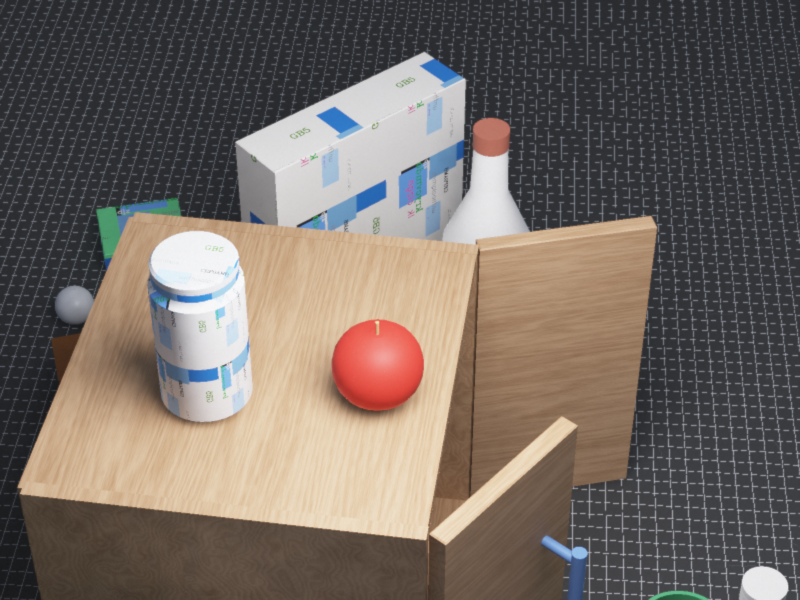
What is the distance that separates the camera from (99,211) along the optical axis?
180.5cm

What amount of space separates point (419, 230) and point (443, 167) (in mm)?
64

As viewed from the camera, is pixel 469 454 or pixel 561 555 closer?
pixel 561 555

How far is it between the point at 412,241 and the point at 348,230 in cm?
18.5

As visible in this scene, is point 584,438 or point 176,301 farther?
point 584,438

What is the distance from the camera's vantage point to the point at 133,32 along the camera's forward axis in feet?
6.875

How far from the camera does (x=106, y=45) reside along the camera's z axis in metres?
2.075

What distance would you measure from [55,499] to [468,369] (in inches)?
15.42

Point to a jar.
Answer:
(200, 326)

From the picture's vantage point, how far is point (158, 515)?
1.164 meters

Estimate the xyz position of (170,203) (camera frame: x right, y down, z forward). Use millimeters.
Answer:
(-233, -98, 1815)

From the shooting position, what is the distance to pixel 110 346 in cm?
127.6

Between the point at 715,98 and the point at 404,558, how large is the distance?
99.1 centimetres

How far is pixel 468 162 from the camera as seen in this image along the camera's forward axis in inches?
75.16

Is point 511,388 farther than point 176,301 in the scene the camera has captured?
Yes

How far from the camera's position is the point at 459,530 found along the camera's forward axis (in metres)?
1.148

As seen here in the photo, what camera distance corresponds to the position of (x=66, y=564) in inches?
47.75

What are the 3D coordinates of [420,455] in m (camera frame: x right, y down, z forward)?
(0.014, 0.104, 1.196)
